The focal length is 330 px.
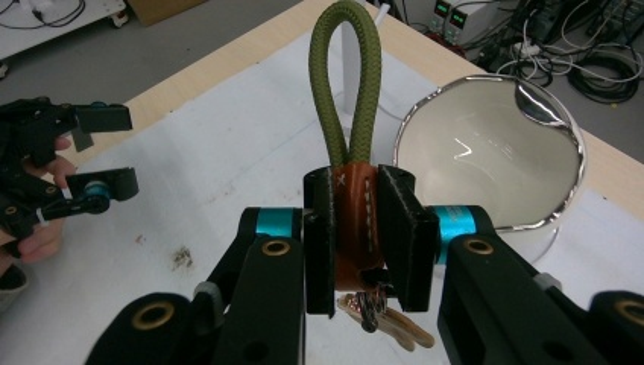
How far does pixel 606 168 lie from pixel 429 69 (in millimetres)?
223

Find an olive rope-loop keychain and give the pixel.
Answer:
(350, 114)

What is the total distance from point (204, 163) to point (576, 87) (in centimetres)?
140.0

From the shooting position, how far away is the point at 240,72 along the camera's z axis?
1.520ft

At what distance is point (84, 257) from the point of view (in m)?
0.321

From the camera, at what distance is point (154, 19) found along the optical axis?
5.230 feet

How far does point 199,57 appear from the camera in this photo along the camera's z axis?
145.3cm

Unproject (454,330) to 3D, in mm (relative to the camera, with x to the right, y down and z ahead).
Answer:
(29, 32, 71)

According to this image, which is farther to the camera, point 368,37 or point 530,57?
point 530,57

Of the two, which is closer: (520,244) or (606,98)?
(520,244)

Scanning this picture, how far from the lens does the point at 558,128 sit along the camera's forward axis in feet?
0.697

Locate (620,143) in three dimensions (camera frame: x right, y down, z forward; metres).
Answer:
(0.989, -0.126, 1.085)

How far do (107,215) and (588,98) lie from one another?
4.908 feet

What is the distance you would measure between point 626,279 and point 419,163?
191 millimetres

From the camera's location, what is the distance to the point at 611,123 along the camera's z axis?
112.4 centimetres

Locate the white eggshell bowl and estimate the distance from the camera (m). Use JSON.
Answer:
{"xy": [485, 160], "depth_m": 0.299}

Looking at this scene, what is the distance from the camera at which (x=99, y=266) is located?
1.032ft

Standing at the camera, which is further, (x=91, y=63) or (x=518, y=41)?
(x=91, y=63)

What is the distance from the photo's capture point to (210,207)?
13.27 inches
